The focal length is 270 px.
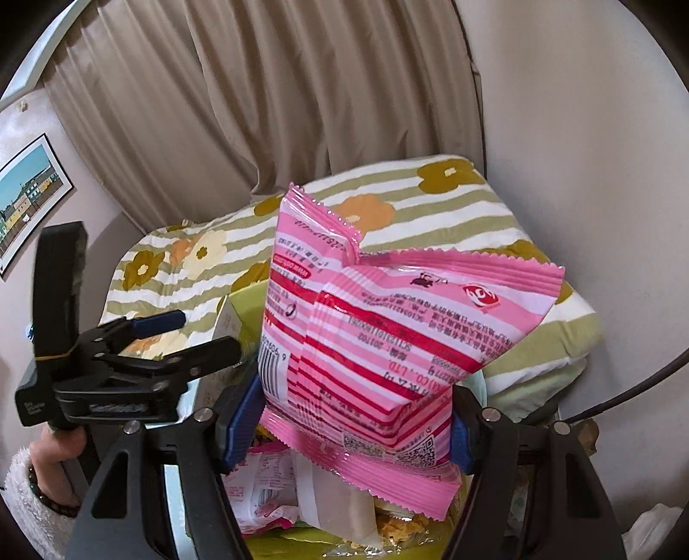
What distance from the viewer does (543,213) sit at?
693 mm

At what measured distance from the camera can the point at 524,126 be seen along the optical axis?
1.994 ft

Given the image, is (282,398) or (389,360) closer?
(389,360)

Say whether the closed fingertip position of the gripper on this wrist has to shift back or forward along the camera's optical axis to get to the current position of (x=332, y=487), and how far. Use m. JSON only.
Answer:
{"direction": "forward", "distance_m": 0.025}

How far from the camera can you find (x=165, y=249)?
1235 millimetres

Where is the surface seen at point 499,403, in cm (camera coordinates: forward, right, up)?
(44.5, 31.5, -22.6)

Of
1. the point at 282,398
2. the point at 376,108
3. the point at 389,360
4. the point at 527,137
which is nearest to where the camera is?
the point at 389,360

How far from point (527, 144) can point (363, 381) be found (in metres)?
0.995

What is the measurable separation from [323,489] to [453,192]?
0.918m

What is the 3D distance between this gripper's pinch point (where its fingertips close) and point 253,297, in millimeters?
240

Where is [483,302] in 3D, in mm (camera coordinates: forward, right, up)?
(72, 41, -3)

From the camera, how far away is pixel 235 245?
1.073 meters

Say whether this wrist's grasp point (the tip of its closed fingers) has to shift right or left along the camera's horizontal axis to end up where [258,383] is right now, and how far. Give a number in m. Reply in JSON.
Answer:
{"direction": "left", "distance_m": 0.037}

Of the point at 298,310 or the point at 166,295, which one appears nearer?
the point at 298,310

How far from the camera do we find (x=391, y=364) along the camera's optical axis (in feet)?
0.242

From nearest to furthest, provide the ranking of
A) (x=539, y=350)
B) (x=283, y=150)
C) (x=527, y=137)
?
1. (x=539, y=350)
2. (x=527, y=137)
3. (x=283, y=150)

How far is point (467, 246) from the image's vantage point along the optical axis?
0.649 m

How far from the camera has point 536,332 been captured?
39.6 cm

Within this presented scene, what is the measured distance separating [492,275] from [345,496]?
175 mm

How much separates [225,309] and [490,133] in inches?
48.20

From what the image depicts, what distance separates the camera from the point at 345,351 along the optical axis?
80 mm

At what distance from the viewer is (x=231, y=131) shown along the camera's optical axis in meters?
0.959

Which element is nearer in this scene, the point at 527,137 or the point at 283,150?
the point at 527,137

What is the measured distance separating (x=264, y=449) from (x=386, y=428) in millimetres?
188

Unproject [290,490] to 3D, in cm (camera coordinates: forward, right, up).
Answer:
(16.6, -4.6, -15.9)

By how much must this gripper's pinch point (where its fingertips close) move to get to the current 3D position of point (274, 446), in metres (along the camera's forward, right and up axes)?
(0.079, -0.068, -0.103)

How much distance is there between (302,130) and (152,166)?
993 mm
